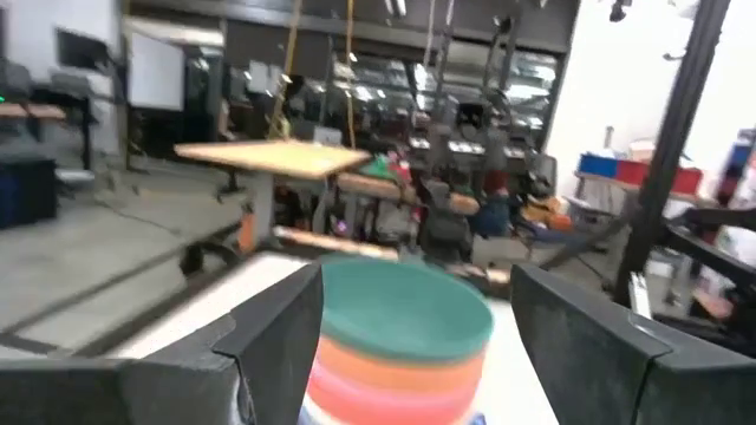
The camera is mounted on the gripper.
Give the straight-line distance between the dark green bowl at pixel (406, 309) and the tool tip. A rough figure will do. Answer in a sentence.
The dark green bowl at pixel (406, 309) sits 0.24 m from the gripper's fingertips.
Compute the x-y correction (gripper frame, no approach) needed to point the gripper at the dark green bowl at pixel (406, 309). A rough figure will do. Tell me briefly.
Go 0.01 m to the right and 0.14 m down.
